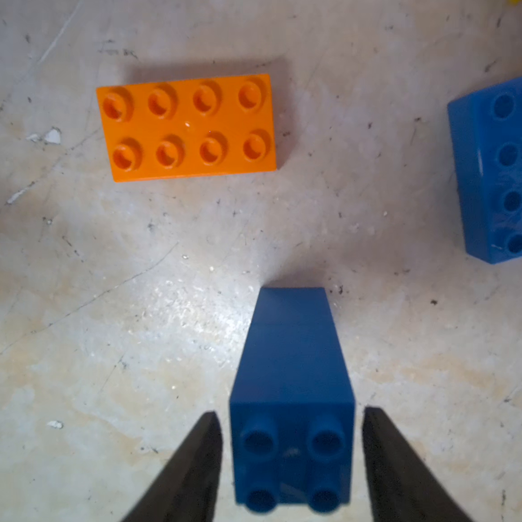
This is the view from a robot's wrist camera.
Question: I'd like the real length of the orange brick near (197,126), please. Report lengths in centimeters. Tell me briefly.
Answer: 6.4 centimetres, roughly.

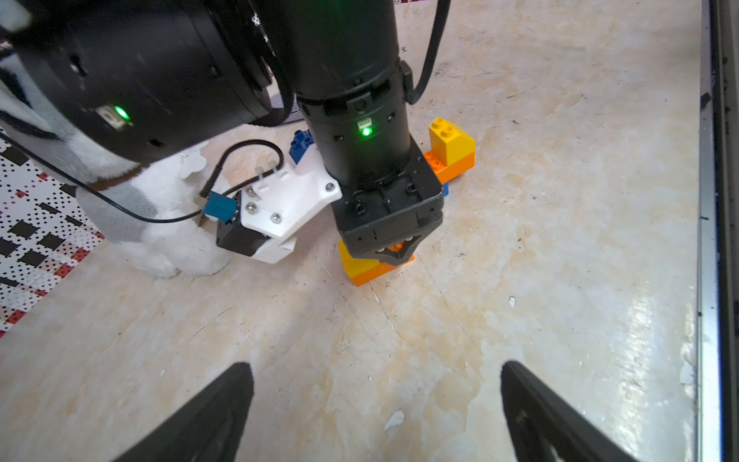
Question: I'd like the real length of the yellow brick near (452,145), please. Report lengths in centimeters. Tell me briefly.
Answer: 4.4 centimetres, roughly.

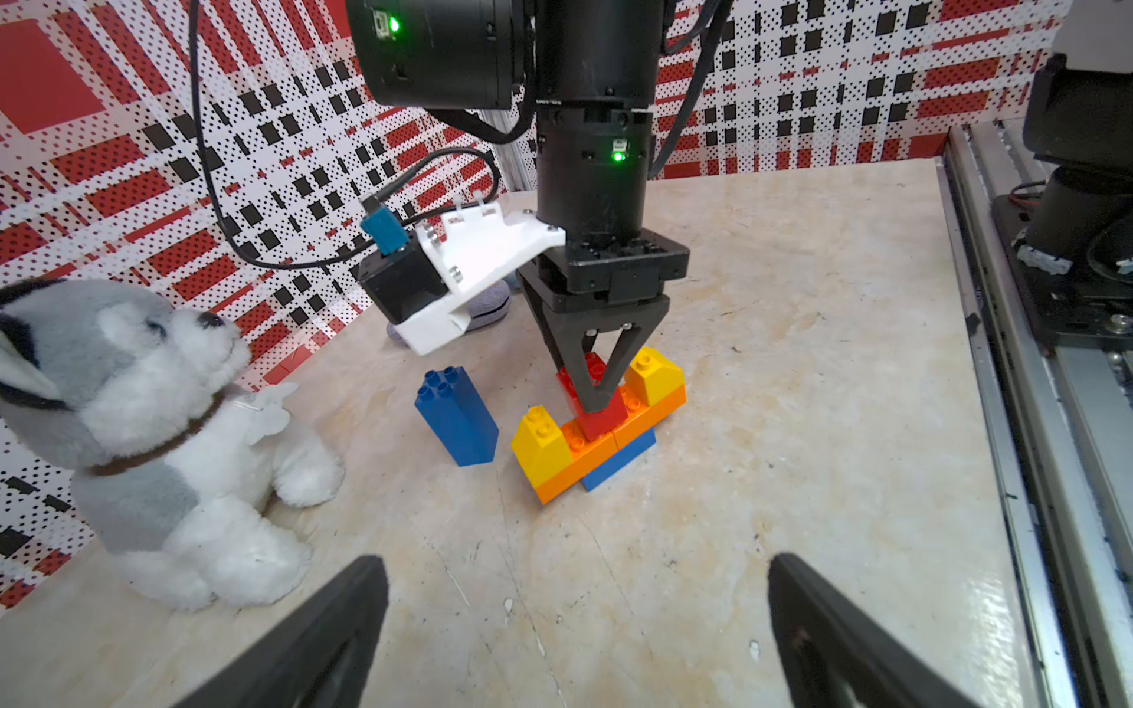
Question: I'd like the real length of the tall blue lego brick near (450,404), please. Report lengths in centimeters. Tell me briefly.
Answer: 8.6 centimetres, roughly.

